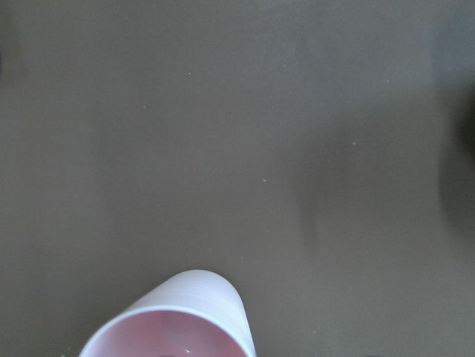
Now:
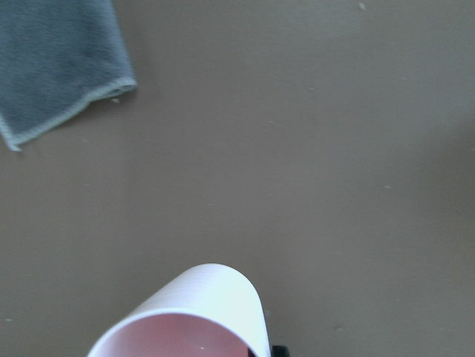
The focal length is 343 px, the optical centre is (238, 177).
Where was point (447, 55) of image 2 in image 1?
[328, 44]
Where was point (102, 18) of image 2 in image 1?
out of view
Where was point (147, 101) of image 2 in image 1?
[12, 83]
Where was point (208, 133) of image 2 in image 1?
[78, 120]
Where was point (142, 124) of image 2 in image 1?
[6, 108]
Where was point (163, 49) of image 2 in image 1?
[31, 26]
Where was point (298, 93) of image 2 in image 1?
[174, 79]
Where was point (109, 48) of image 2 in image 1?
out of view
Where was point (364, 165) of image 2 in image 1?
[242, 159]
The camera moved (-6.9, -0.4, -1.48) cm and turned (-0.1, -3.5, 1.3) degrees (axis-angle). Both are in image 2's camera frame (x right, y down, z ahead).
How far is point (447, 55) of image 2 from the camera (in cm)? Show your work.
Same point in image 1: (328, 44)
Lens distortion: small
With the camera's turn undone = (328, 44) rotated by (0.1, 3.5, -1.3) degrees = (348, 39)
Disparity in x = 348 - 447 = -99 px
Pixels from centre = 348 - 238 = 110 px
Depth = (focal length · move right - pixels from centre · move ahead) / disparity = (343 · (-6.9) - 110 · (-1.48)) / (-99) = (-2366.7 - (-162.8)) / (-99) = -2203.9 / (-99) = 22.3 cm
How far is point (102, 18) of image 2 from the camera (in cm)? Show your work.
Same point in image 1: out of view, so can't triangulate
Estimated depth ≈ 23.6 cm
